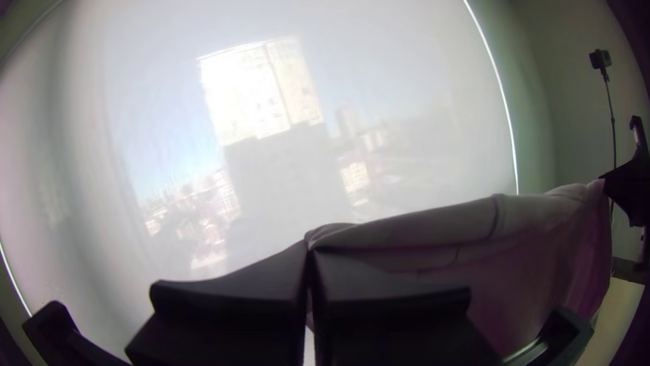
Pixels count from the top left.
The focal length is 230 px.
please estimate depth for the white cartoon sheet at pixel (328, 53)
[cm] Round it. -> I'd need a view that shows the white cartoon sheet, and this one doesn't.
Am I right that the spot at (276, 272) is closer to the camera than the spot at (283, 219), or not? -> Yes.
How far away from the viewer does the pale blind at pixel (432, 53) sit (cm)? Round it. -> 51 centimeters.
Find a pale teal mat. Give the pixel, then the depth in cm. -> I can't tell, because I don't see any pale teal mat.
